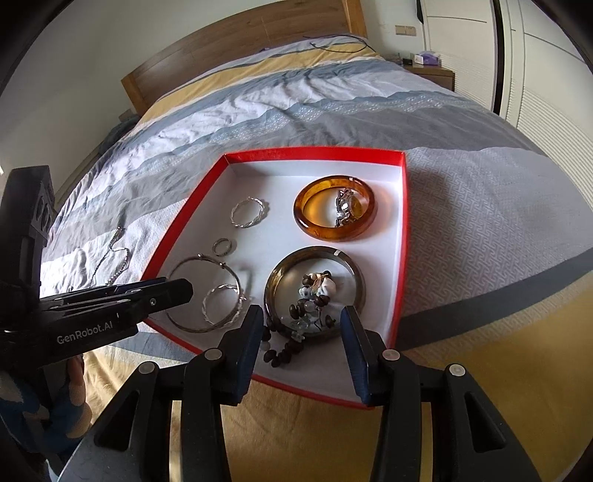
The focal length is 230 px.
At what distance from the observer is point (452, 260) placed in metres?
0.147

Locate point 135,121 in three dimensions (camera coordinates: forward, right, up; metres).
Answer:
(1.271, -1.379, 1.085)

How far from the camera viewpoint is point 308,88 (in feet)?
1.630

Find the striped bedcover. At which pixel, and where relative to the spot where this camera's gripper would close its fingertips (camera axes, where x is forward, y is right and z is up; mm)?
[482, 223], offset (24, 157, 63)

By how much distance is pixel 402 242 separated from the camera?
0.465ft

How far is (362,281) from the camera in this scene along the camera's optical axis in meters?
0.155

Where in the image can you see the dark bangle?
(358, 282)

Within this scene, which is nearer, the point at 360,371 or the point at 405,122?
the point at 360,371

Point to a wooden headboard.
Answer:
(241,41)

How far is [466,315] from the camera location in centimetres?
12.2

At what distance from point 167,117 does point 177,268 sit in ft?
3.654

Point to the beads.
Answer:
(285, 352)

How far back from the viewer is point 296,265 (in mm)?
183

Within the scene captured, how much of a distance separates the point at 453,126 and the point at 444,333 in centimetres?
31.0

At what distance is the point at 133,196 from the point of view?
361 mm

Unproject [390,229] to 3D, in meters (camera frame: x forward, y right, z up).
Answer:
(0.181, 0.074, 0.020)

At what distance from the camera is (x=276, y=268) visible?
0.590 ft

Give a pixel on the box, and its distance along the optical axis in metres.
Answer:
(315,150), 0.211 metres

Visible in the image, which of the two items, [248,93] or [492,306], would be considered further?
[248,93]

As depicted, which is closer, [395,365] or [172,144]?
[395,365]

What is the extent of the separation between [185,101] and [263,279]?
128.9cm

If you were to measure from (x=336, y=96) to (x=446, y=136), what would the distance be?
0.910 feet
